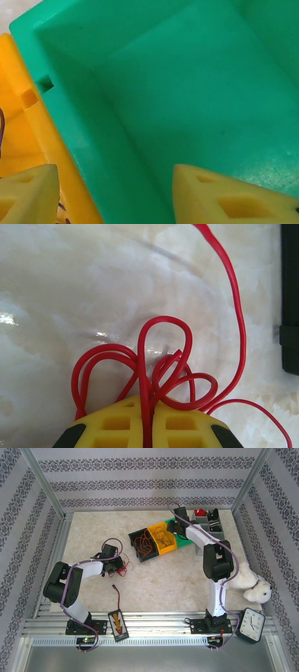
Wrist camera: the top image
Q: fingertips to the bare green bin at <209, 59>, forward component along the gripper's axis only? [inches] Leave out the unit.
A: 3.7
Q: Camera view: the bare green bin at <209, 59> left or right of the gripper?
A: right
